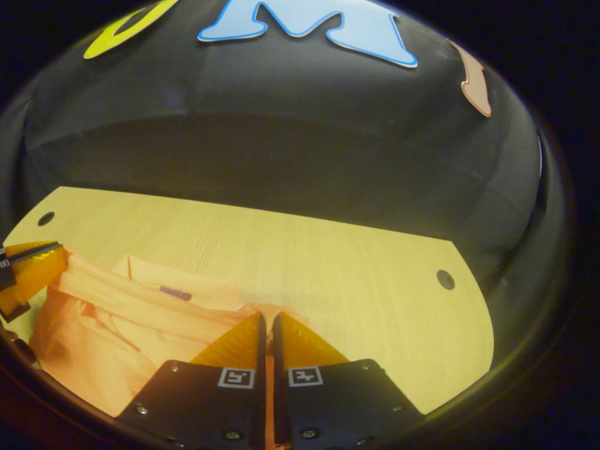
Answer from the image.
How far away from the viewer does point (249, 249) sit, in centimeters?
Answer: 25.2
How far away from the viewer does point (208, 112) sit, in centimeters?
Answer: 22.5
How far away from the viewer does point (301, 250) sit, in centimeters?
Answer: 27.2
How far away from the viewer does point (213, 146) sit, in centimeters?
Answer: 26.0
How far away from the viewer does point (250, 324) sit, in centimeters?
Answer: 11.5
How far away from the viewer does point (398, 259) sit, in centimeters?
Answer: 30.6
